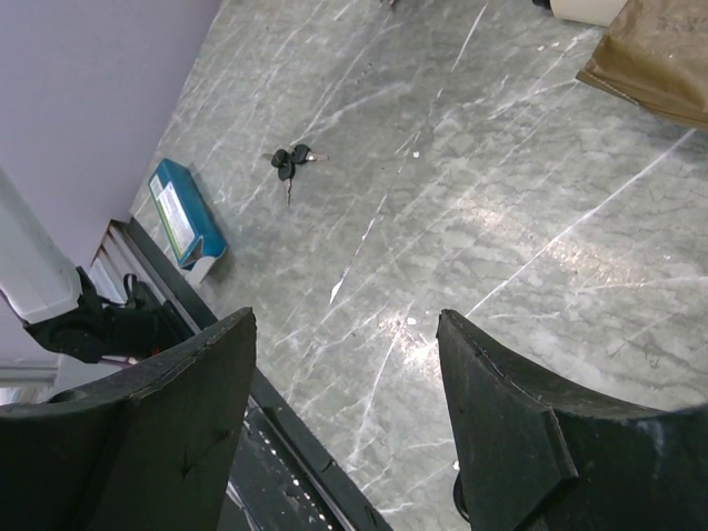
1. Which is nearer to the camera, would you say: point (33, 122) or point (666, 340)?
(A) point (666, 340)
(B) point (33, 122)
(A)
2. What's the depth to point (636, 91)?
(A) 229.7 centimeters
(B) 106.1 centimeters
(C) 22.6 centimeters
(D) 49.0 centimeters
(C)
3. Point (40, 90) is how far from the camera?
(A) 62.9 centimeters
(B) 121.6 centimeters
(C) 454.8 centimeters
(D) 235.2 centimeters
(A)
